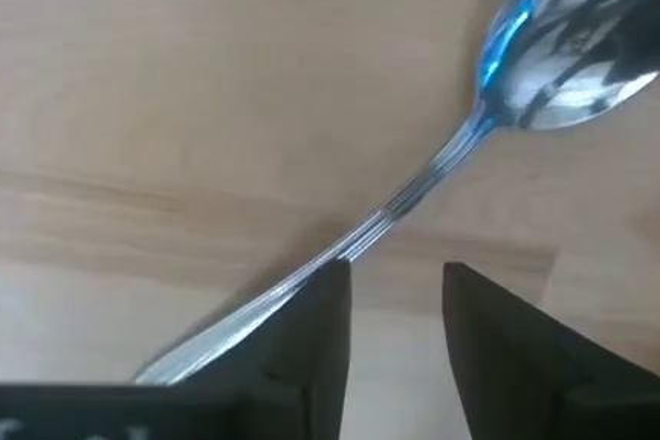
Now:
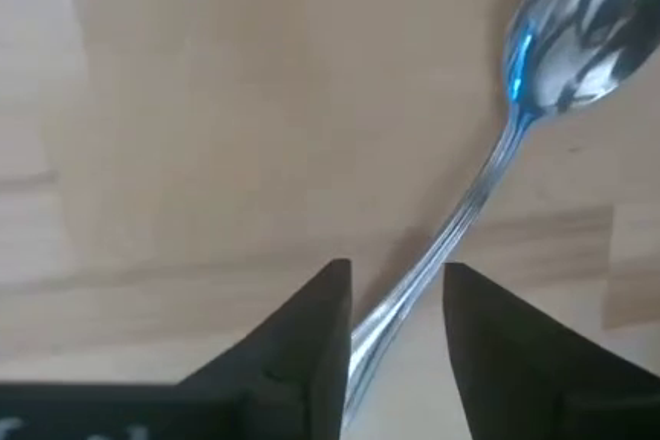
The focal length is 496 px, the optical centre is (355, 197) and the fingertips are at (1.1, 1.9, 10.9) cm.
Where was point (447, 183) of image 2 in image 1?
[381, 176]
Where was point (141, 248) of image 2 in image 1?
[7, 139]
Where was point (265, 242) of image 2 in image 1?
[155, 176]
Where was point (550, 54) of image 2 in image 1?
[539, 45]
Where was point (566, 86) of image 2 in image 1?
[541, 90]
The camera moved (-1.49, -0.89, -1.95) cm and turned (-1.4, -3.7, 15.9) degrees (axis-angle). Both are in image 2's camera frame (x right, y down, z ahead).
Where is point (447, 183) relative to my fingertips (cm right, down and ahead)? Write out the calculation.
Same point in image 1: (381, 176)
Lens distortion: small
Corrected for the turn = (381, 176) rotated by (1.4, 3.7, -15.9) degrees = (404, 153)
Parallax in x = 404 - 447 = -43 px
Pixels from centre = 404 - 355 = 49 px
Depth = (focal length * move right - pixels from centre * move ahead) / parallax = (496 * (-1.49) - 49 * (-1.95)) / (-43) = (-739.04 - (-95.55)) / (-43) = -643.49 / (-43) = 15.0 cm
Right of the camera = (x - centre x) * depth / focal length = (447 - 355) * 15.0 / 496 = 2.8 cm
Down from the camera = (y - centre y) * depth / focal length = (183 - 197) * 15.0 / 496 = -0.4 cm
Offset = (right, down, depth) - fingertips = (2.8, -0.4, 15.0) - (1.1, 1.9, 10.9) = (1.7, -2.3, 4.1) cm
Between the fingers? no
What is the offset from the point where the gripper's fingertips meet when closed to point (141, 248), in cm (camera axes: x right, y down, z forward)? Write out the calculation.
Same point in image 1: (7, 139)
Lens distortion: small
Corrected for the turn = (7, 139) rotated by (1.4, 3.7, -15.9) degrees = (48, 219)
Parallax in x = 48 - 141 = -93 px
Pixels from centre = 48 - 355 = -307 px
Depth = (focal length * move right - pixels from centre * move ahead) / parallax = (496 * (-1.49) - (-307) * (-1.95)) / (-93) = (-739.04 - 598.65) / (-93) = -1337.69 / (-93) = 14.4 cm
Right of the camera = (x - centre x) * depth / focal length = (141 - 355) * 14.4 / 496 = -6.2 cm
Down from the camera = (y - centre y) * depth / focal length = (248 - 197) * 14.4 / 496 = 1.5 cm
Offset = (right, down, depth) - fingertips = (-6.2, 1.5, 14.4) - (1.1, 1.9, 10.9) = (-7.3, -0.4, 3.5) cm
Between the fingers? no
